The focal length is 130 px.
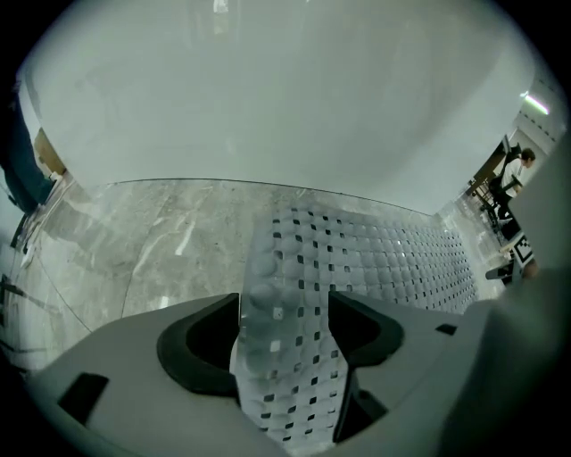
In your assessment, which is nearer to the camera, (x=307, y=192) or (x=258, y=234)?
(x=258, y=234)

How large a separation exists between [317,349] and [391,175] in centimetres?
31.8

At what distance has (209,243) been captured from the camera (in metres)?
0.177

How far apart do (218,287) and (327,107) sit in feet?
0.922

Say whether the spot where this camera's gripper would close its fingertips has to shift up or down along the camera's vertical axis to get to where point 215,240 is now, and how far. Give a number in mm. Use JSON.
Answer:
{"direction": "up", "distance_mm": 35}

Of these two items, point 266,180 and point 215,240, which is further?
point 266,180

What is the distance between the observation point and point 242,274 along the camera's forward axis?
6.33 inches

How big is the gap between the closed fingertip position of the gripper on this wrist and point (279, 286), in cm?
4.8

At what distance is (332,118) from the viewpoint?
15.8cm

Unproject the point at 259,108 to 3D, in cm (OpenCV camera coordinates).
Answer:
(-3.8, -16.8, 15.0)

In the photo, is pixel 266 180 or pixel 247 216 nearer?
pixel 247 216

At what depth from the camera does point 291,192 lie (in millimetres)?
253

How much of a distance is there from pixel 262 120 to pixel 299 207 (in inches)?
5.89

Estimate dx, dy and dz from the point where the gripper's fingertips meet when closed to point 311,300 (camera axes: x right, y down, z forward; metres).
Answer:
(0.018, 0.022, 0.019)

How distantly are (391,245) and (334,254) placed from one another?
0.423 ft

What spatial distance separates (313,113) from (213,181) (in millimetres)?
216

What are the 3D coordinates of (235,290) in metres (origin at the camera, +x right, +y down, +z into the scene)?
(-0.061, 0.076, 0.149)

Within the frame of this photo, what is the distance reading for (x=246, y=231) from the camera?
0.640 feet

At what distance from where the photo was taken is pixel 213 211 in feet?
0.674

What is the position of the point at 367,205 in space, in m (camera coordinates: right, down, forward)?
(0.176, -0.048, 0.266)

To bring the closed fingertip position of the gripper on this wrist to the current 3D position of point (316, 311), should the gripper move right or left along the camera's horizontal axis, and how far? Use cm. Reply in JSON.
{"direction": "right", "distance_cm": 2.3}

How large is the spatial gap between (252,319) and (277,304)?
29 mm

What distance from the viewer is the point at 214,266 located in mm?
161

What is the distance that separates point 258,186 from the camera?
9.88 inches

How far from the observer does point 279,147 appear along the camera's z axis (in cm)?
20.0
